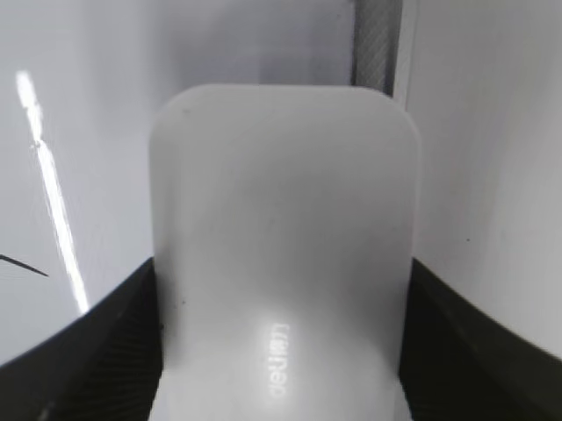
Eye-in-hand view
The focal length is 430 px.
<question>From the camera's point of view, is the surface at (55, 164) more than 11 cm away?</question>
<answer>yes</answer>
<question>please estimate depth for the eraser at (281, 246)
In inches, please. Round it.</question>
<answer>~4 in</answer>
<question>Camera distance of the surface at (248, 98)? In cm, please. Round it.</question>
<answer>~9 cm</answer>
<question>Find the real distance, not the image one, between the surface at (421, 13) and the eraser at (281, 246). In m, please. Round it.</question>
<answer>~0.09 m</answer>
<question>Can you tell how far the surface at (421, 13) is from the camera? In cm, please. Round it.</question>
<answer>~14 cm</answer>
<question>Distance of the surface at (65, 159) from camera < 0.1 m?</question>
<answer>no</answer>
